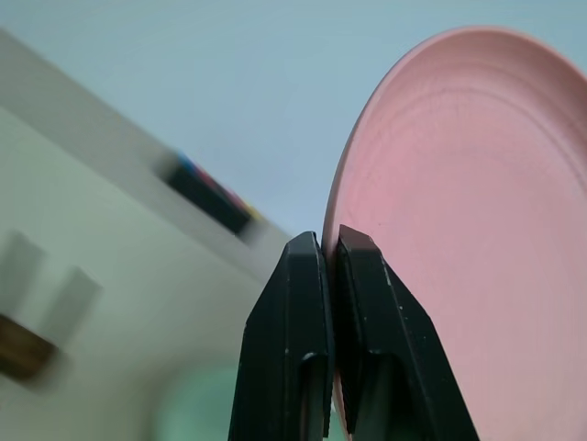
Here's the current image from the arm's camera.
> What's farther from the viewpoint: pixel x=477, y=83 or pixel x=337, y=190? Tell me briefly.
That would be pixel x=477, y=83.
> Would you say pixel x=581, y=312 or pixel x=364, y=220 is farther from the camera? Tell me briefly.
Pixel x=581, y=312 is further.
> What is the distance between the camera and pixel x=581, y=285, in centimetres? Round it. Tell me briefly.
Estimated at 16 centimeters.
